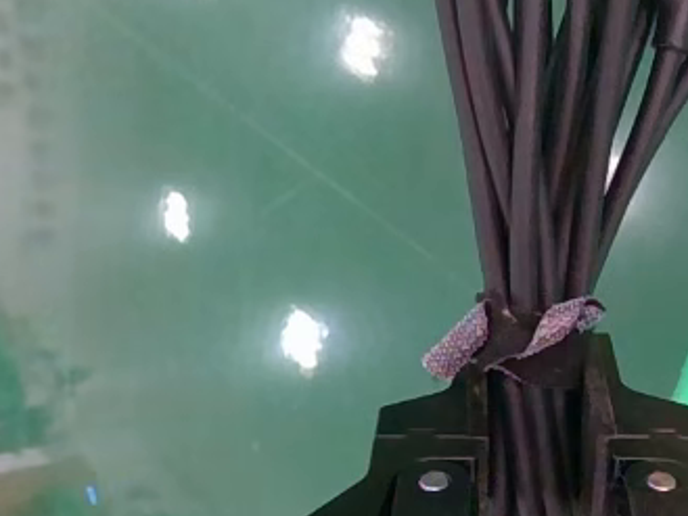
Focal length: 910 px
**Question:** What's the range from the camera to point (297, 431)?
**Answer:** Approximately 725 millimetres

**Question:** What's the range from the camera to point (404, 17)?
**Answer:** Approximately 552 millimetres

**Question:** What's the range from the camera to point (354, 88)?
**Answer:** Approximately 602 millimetres

